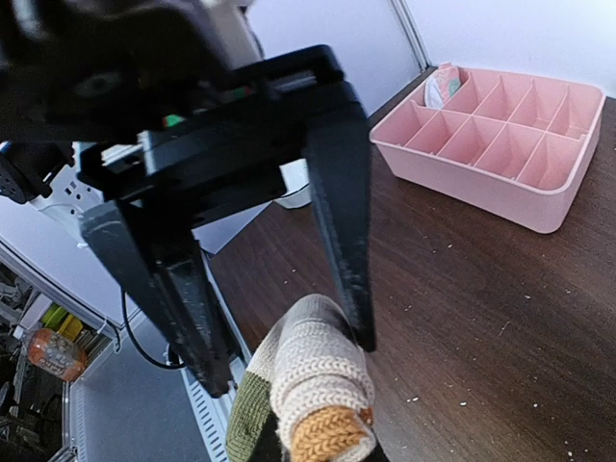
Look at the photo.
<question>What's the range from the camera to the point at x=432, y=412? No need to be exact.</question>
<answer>27 cm</answer>
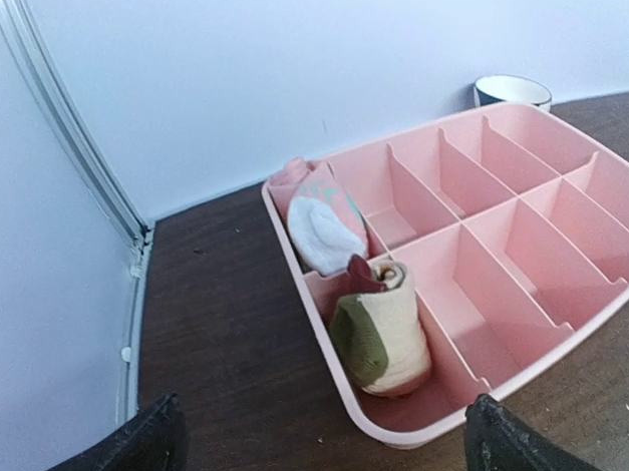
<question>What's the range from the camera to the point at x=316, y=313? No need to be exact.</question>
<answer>18 cm</answer>
